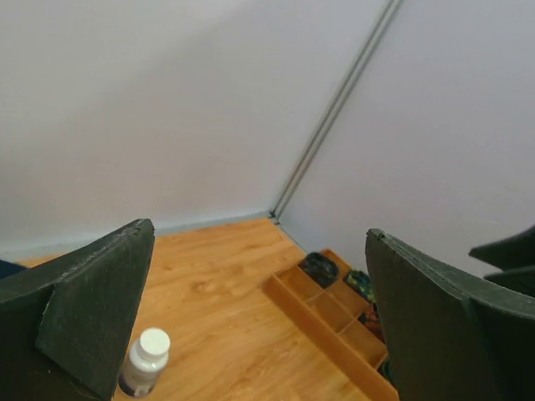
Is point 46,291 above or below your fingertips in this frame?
Point 46,291 appears below the fingertips in the frame.
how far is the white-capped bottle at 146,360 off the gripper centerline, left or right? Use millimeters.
Roughly 139 millimeters to the left.
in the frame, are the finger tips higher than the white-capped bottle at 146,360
Yes.
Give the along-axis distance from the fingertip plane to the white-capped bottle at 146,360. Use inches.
1.5 inches ahead.
